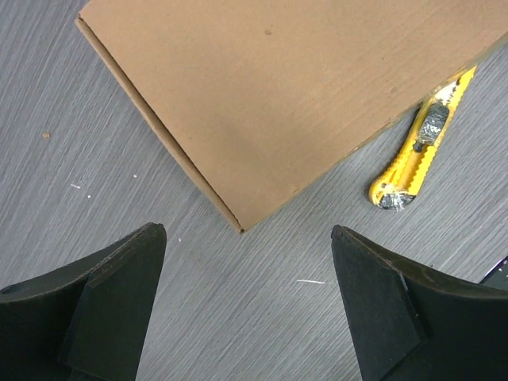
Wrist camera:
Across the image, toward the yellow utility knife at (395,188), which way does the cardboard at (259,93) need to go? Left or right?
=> right
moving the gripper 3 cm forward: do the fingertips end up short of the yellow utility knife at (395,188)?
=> yes
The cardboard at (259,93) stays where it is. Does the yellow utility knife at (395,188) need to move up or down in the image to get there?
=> up
